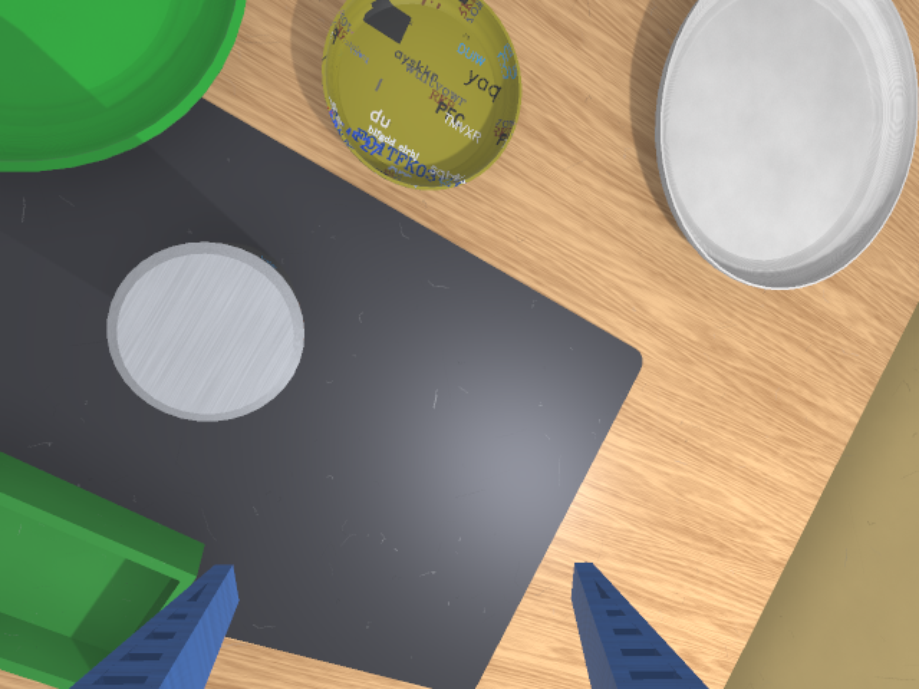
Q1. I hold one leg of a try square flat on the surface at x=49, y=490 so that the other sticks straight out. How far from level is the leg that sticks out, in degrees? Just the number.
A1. 0

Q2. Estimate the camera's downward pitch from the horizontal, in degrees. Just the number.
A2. 70

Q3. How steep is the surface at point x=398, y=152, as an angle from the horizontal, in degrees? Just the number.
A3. 0

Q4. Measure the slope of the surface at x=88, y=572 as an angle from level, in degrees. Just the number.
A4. 0

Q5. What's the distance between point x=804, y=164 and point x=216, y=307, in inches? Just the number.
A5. 16.5

